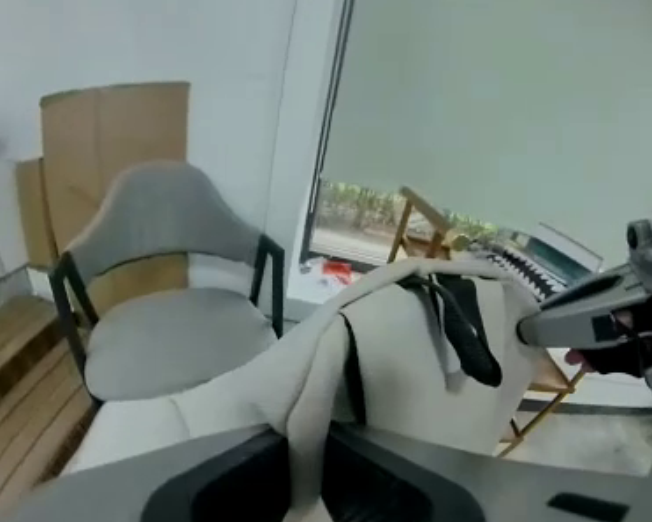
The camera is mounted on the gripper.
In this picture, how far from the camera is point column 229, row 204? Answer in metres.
0.758
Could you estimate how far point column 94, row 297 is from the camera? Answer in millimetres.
827
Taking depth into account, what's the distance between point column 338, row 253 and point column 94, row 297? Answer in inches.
40.2
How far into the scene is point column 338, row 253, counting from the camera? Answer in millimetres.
1101
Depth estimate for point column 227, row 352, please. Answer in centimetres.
52.7
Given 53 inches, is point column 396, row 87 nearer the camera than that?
Yes
